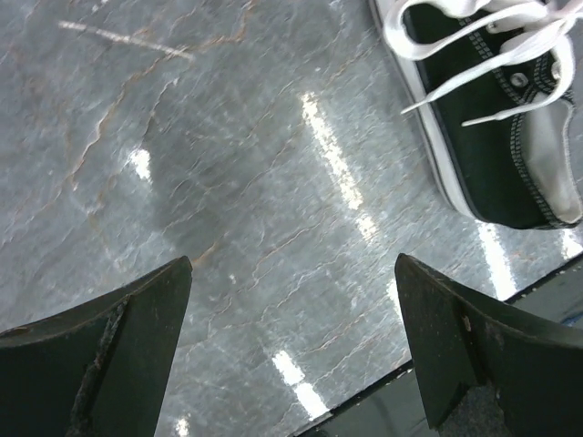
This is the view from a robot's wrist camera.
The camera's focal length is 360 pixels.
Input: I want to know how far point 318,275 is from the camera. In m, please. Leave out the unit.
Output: 0.268
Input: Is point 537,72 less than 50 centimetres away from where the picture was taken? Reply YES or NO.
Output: YES
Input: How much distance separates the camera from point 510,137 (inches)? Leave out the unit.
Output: 8.9
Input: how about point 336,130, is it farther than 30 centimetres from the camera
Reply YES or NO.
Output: NO
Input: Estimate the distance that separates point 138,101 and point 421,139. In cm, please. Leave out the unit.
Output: 18.9
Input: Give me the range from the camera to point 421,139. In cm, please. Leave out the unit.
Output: 25.7
